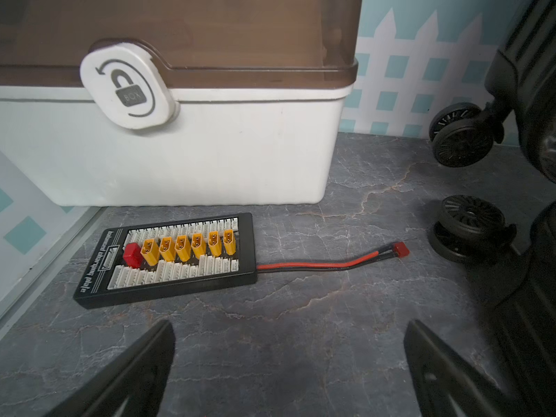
Q: Along the viewing direction, how far away is the surface at (x=171, y=189)?
[A] 24.2 centimetres [B] 12.6 centimetres
A: [A] 24.2 centimetres
Q: Estimate the camera's range to the surface at (x=83, y=129).
[A] 87.4 centimetres [B] 9.1 centimetres [C] 41.2 centimetres [D] 19.4 centimetres
A: [D] 19.4 centimetres
Q: the depth at the surface at (x=265, y=212)?
[A] 26.5 centimetres [B] 18.3 centimetres
A: [A] 26.5 centimetres
Q: Can you tell how far the surface at (x=147, y=374) is from the camera?
[A] 17.2 centimetres [B] 8.6 centimetres
A: [B] 8.6 centimetres
Q: Compare the depth of the surface at (x=124, y=224) and the surface at (x=51, y=278). Which is farther?
[A] the surface at (x=124, y=224) [B] the surface at (x=51, y=278)
A: [A] the surface at (x=124, y=224)
Q: Compute the depth of the surface at (x=161, y=208) in camera coordinates.
[A] 259.1 centimetres [B] 26.7 centimetres [C] 121.4 centimetres [D] 56.9 centimetres
A: [B] 26.7 centimetres
